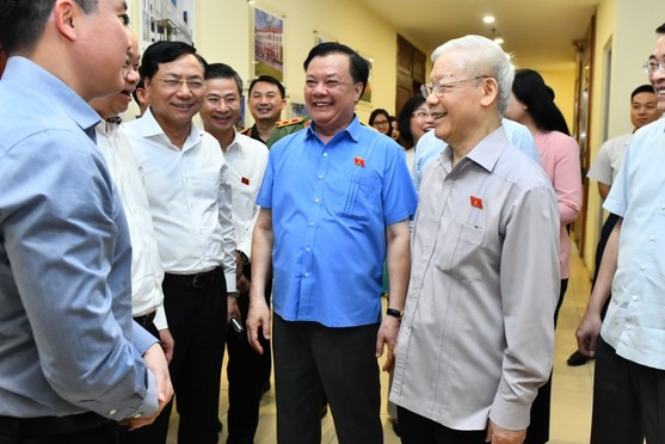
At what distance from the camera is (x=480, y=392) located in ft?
4.70

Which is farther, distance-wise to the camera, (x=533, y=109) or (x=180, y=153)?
(x=533, y=109)

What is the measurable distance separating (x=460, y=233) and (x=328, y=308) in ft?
2.16

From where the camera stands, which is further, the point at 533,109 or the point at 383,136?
the point at 533,109

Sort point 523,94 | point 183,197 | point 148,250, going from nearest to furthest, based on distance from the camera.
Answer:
point 148,250
point 183,197
point 523,94

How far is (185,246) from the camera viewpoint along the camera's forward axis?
6.92 feet

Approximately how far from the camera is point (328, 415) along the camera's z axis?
10.4ft

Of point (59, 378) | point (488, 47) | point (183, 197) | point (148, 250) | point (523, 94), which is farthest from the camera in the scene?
point (523, 94)

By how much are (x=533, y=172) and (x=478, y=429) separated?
64 cm

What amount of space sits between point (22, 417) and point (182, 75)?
55.5 inches

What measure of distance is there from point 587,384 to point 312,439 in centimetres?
219

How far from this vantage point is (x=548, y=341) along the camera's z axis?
1.38 metres

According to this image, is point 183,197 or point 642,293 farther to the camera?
point 183,197

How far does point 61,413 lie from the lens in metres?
1.03

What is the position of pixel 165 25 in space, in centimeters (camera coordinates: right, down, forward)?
(-106, -125, 367)

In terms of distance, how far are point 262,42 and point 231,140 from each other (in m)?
2.35

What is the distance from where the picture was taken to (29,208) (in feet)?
2.82

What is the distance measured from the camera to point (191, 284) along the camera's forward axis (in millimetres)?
2139

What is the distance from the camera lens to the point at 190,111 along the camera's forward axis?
2.16 meters

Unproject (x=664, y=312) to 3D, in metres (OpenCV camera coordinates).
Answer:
(0.89, 0.24, 1.53)

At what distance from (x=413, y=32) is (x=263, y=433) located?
8.08 m

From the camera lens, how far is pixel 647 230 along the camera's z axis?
5.24ft

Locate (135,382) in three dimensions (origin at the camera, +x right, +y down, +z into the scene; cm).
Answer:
(-34, 28, 103)
